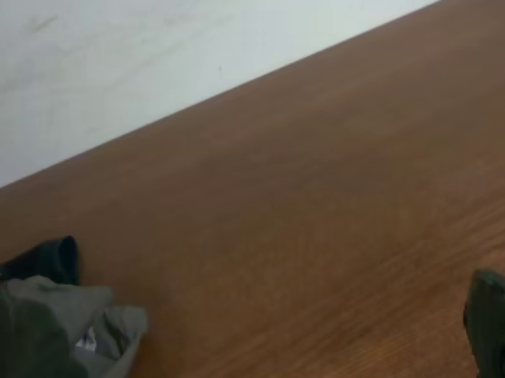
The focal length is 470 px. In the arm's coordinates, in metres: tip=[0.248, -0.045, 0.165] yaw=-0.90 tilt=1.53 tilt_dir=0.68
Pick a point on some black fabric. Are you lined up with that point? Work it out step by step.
Black fabric: pixel (48, 260)
Going straight down, the gripper lands: below the picture
Offset right in the picture ~ -0.223 m
Offset up in the picture ~ 0.231 m
Picture right, in the arm's axes = (cos(yaw), sin(yaw)) = (cos(-0.90), sin(-0.90)) = (0.622, -0.783)
Picture up, in the arm's axes = (-sin(yaw), cos(yaw)) = (0.783, 0.622)
Move = offset right * picture right + offset up * picture up = -0.223 * (0.622, -0.783) + 0.231 * (0.783, 0.622) = (0.042, 0.318) m
Goal = tip + move = (0.248, -0.045) + (0.042, 0.318) = (0.290, 0.273) m
Length of the move = sqrt(0.042**2 + 0.318**2) = 0.321 m
Lined up (within 0.02 m)? 0.321 >= 0.02, so no
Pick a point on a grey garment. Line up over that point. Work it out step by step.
Grey garment: pixel (105, 326)
Going straight down, the gripper lands: below the picture
Offset right in the picture ~ -0.141 m
Offset up in the picture ~ 0.140 m
Picture right, in the arm's axes = (cos(yaw), sin(yaw)) = (cos(-0.90), sin(-0.90)) = (0.622, -0.783)
Picture up, in the arm's axes = (-sin(yaw), cos(yaw)) = (0.783, 0.622)
Move = offset right * picture right + offset up * picture up = -0.141 * (0.622, -0.783) + 0.140 * (0.783, 0.622) = (0.022, 0.197) m
Goal = tip + move = (0.248, -0.045) + (0.022, 0.197) = (0.270, 0.152) m
Length of the move = sqrt(0.022**2 + 0.197**2) = 0.198 m
Lined up already (within 0.02 m)? 0.198 >= 0.02, so no
